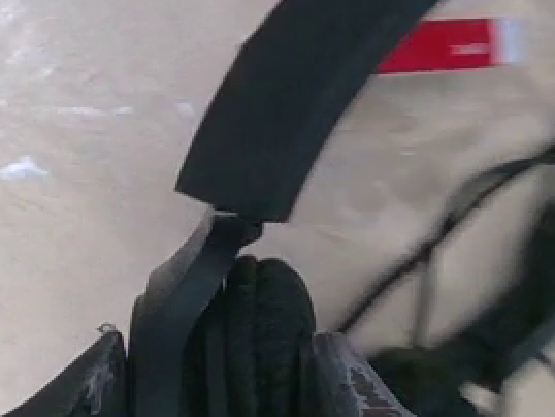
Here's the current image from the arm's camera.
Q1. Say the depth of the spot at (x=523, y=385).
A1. 0.305 m.

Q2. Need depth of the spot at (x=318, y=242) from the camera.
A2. 0.284 m.

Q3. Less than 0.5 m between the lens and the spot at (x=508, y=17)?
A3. Yes.

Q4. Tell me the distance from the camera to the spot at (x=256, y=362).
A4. 0.137 m.

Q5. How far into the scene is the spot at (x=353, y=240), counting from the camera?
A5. 0.287 m.

